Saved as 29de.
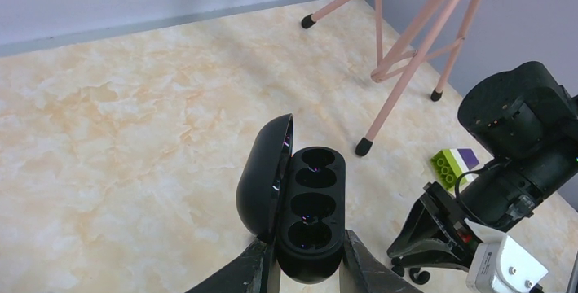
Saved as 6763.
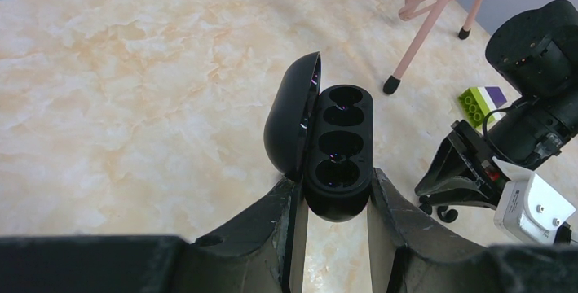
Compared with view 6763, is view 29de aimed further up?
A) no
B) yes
B
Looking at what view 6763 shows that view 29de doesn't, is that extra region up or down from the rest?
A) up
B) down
B
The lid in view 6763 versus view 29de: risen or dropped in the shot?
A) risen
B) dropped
A
